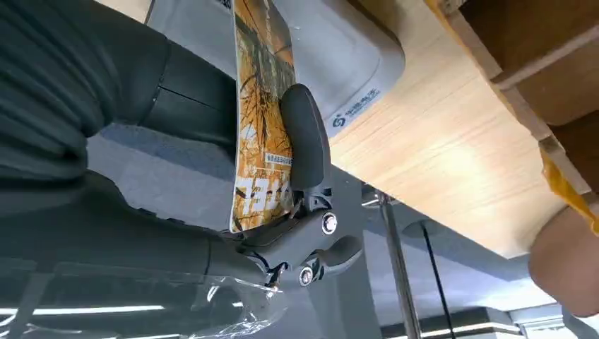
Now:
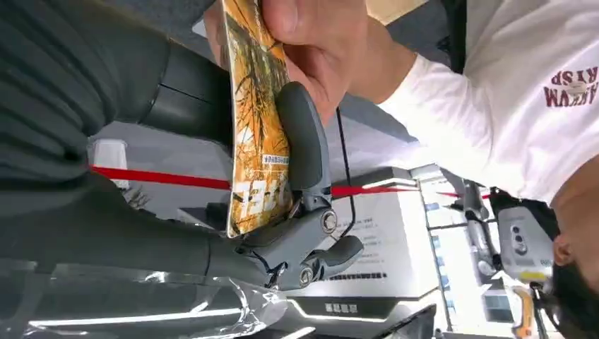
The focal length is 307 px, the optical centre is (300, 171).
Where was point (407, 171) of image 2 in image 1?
[505, 312]
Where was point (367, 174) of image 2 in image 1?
[455, 313]
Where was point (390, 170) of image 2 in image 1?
[485, 311]
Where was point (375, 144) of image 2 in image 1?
[466, 281]
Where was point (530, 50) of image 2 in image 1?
out of view
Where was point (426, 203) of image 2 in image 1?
out of view
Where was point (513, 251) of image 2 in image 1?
out of view
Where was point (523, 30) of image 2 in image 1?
out of view
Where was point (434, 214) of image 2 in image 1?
out of view
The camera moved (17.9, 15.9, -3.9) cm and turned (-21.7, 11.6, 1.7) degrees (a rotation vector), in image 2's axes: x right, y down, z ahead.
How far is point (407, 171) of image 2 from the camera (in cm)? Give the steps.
In image 1: (505, 312)
Lens distortion: small
Without the rotation = (505, 312) rotated by (21.7, -11.6, -1.7) degrees = (414, 176)
Disparity in x = 414 - 407 = 7 px, too small to triangulate
Depth by eye: about 679.1 cm
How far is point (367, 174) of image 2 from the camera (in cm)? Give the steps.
In image 1: (455, 313)
Lens distortion: small
Without the rotation = (455, 313) rotated by (21.7, -11.6, -1.7) degrees = (375, 179)
Disparity in x = 375 - 367 = 8 px, too small to triangulate
Depth by eye: about 646.0 cm
